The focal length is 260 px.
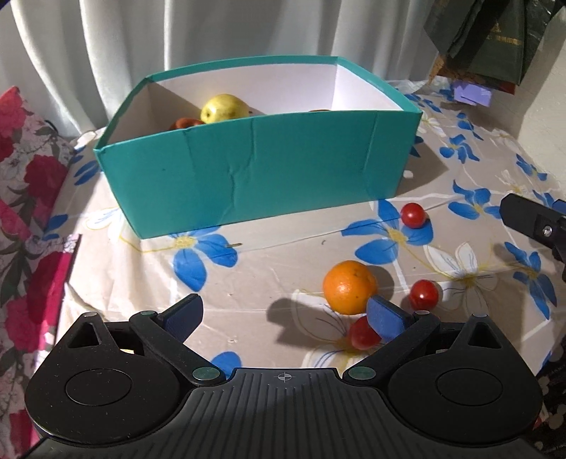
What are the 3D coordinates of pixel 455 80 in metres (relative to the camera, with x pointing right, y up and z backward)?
(0.359, 0.318, -0.393)

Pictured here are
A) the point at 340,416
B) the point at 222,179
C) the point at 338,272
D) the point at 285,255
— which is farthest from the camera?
the point at 285,255

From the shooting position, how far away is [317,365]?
0.173 meters

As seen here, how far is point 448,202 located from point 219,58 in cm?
45.2

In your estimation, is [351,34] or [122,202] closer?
[122,202]

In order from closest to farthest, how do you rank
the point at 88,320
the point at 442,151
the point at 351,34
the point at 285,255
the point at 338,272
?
the point at 88,320 → the point at 338,272 → the point at 285,255 → the point at 442,151 → the point at 351,34

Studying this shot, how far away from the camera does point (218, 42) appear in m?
0.379

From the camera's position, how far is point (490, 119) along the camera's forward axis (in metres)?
0.486

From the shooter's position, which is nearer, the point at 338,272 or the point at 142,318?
the point at 142,318

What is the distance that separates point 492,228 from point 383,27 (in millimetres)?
473

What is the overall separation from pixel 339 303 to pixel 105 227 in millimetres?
256

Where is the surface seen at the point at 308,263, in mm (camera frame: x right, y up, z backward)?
(22, -27, -228)

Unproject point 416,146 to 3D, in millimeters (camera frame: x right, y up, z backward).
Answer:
(210, 138, -365)

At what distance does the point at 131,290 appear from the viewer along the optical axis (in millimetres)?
204

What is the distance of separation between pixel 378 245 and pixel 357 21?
48.4cm

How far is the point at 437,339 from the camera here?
0.253 ft

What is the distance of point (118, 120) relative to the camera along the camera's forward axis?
0.675 feet

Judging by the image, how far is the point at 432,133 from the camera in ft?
1.315

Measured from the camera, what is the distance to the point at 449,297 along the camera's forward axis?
0.671 feet

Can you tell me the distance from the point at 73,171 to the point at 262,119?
1.199ft

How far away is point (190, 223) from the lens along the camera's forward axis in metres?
0.240

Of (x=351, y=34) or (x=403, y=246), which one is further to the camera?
(x=351, y=34)

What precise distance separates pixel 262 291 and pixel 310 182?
10.6 centimetres
